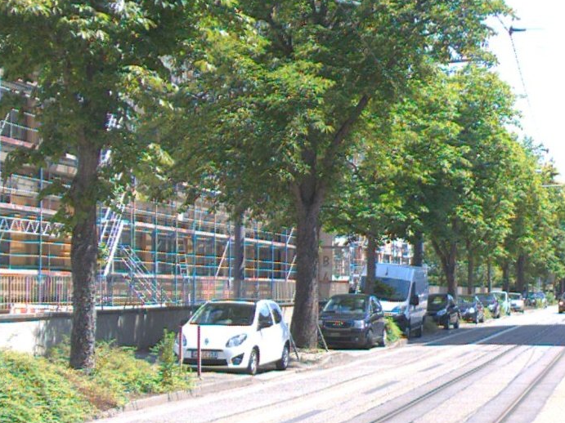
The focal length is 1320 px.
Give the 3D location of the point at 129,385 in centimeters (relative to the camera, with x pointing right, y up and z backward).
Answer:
(-227, -250, -2005)

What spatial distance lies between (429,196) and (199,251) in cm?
2318

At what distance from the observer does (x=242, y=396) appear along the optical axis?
20.3m

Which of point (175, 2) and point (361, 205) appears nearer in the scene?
point (175, 2)

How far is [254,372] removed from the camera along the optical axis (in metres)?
26.4

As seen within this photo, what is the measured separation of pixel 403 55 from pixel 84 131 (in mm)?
11111

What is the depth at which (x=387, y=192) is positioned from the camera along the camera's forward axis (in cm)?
4356

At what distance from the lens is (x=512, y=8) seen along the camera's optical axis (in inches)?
1185

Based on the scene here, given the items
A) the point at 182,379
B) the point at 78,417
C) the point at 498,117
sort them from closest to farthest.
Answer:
1. the point at 78,417
2. the point at 182,379
3. the point at 498,117

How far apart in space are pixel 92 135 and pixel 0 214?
2370 cm

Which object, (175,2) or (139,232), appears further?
(139,232)

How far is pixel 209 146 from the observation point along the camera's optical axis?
28722 millimetres

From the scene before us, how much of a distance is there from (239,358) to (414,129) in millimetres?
18630

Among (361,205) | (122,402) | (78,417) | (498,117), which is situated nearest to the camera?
(78,417)

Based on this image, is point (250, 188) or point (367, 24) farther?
point (367, 24)

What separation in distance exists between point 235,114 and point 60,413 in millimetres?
12791

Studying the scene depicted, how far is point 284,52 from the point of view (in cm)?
3335

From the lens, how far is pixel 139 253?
60189 millimetres

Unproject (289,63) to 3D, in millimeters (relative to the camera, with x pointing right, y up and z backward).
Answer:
(173, 3433, -32513)

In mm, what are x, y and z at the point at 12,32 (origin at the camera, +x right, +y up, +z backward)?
(-3529, 2243, -18015)

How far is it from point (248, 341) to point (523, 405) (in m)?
9.17

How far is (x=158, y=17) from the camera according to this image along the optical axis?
19010 millimetres

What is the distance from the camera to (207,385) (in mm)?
22361
